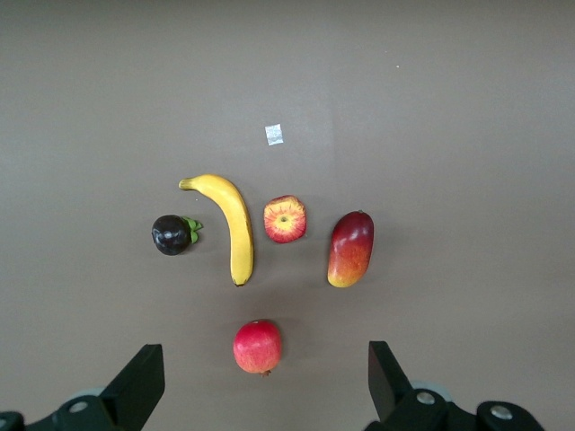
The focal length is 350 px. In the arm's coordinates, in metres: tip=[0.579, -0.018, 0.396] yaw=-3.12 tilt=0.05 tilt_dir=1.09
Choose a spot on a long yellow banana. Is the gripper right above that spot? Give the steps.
Long yellow banana: at (212, 186)
Where the gripper would land: (289, 230)
Error right in the image: about -0.116 m
Error up in the image: about 0.065 m
Image right, in the arm's axes = (cos(yaw), sin(yaw)) = (cos(-3.12), sin(-3.12)) = (-1.000, -0.022)
Image up, in the arm's axes = (-sin(yaw), cos(yaw)) = (0.022, -1.000)
Move = error right * image right + error up * image up = -0.116 * (-1.000, -0.022) + 0.065 * (0.022, -1.000) = (0.117, -0.062) m
Goal = tip + move = (0.579, -0.018) + (0.117, -0.062) = (0.696, -0.080) m
Distance to move = sqrt(0.117^2 + (-0.062)^2) = 0.132 m
Lined up (within 0.02 m)? 0.132 >= 0.02, so no
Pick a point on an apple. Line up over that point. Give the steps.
Apple: at (284, 211)
Where the gripper would land: (289, 230)
Error right in the image: about -0.006 m
Error up in the image: about 0.028 m
Image right, in the arm's axes = (cos(yaw), sin(yaw)) = (cos(-3.12), sin(-3.12)) = (-1.000, -0.022)
Image up, in the arm's axes = (-sin(yaw), cos(yaw)) = (0.022, -1.000)
Move = error right * image right + error up * image up = -0.006 * (-1.000, -0.022) + 0.028 * (0.022, -1.000) = (0.007, -0.028) m
Goal = tip + move = (0.579, -0.018) + (0.007, -0.028) = (0.586, -0.046) m
Distance to move = sqrt(0.007^2 + (-0.028)^2) = 0.029 m
Lined up before the move (within 0.02 m)? 0.029 >= 0.02, so no
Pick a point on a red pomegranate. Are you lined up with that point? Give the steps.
Red pomegranate: at (258, 338)
Where the gripper would land: (289, 230)
Error right in the image: about -0.051 m
Error up in the image: about -0.168 m
Image right, in the arm's axes = (cos(yaw), sin(yaw)) = (cos(-3.12), sin(-3.12)) = (-1.000, -0.022)
Image up, in the arm's axes = (-sin(yaw), cos(yaw)) = (0.022, -1.000)
Move = error right * image right + error up * image up = -0.051 * (-1.000, -0.022) + (-0.168) * (0.022, -1.000) = (0.047, 0.169) m
Goal = tip + move = (0.579, -0.018) + (0.047, 0.169) = (0.626, 0.151) m
Distance to move = sqrt(0.047^2 + 0.169^2) = 0.175 m
Lined up (within 0.02 m)? 0.175 >= 0.02, so no
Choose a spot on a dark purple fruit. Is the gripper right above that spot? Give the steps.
Dark purple fruit: at (174, 233)
Where the gripper would land: (289, 230)
Error right in the image: about -0.171 m
Error up in the image: about -0.002 m
Image right, in the arm's axes = (cos(yaw), sin(yaw)) = (cos(-3.12), sin(-3.12)) = (-1.000, -0.022)
Image up, in the arm's axes = (-sin(yaw), cos(yaw)) = (0.022, -1.000)
Move = error right * image right + error up * image up = -0.171 * (-1.000, -0.022) + (-0.002) * (0.022, -1.000) = (0.171, 0.006) m
Goal = tip + move = (0.579, -0.018) + (0.171, 0.006) = (0.750, -0.012) m
Distance to move = sqrt(0.171^2 + 0.006^2) = 0.171 m
Lined up (within 0.02 m)? 0.171 >= 0.02, so no
